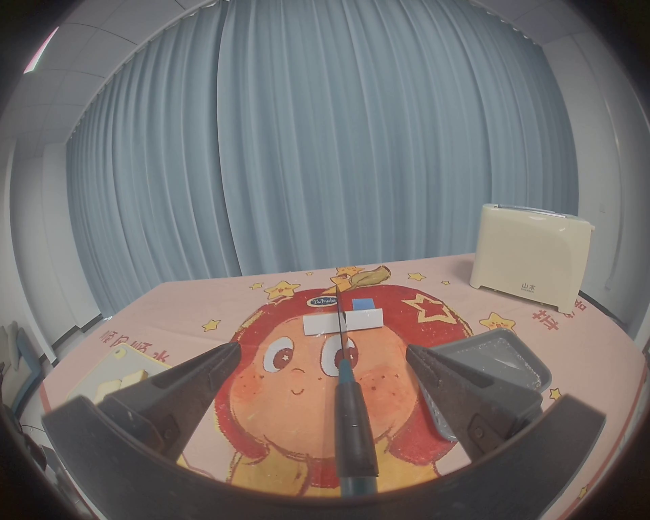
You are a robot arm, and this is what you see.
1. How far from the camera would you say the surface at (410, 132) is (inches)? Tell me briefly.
The camera depth at the surface at (410, 132) is 28 in.
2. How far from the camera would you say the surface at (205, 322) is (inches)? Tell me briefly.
The camera depth at the surface at (205, 322) is 11 in.
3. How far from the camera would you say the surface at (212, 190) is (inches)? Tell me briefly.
The camera depth at the surface at (212, 190) is 33 in.
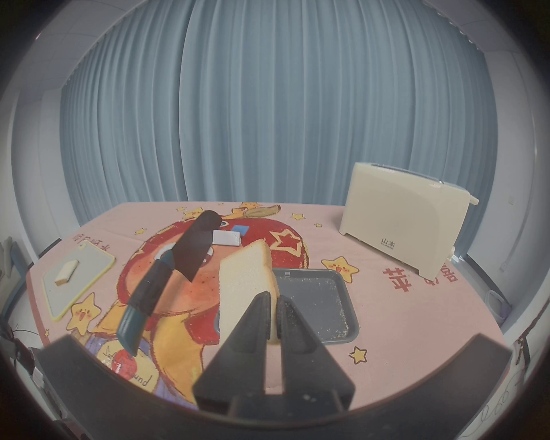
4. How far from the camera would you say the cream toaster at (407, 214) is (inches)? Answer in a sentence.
The camera depth at the cream toaster at (407, 214) is 8 in.
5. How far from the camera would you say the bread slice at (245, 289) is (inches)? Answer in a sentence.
The camera depth at the bread slice at (245, 289) is 4 in.
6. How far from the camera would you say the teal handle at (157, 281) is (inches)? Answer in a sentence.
The camera depth at the teal handle at (157, 281) is 5 in.
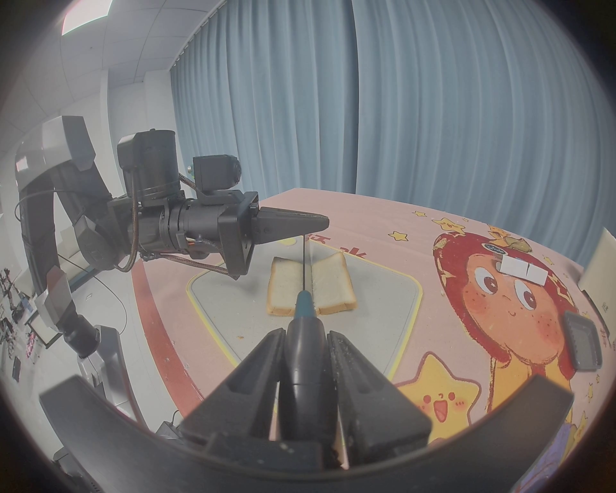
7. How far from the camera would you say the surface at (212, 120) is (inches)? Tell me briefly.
The camera depth at the surface at (212, 120) is 56 in.
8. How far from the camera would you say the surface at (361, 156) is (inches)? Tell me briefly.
The camera depth at the surface at (361, 156) is 33 in.
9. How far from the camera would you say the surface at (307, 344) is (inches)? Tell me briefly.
The camera depth at the surface at (307, 344) is 3 in.
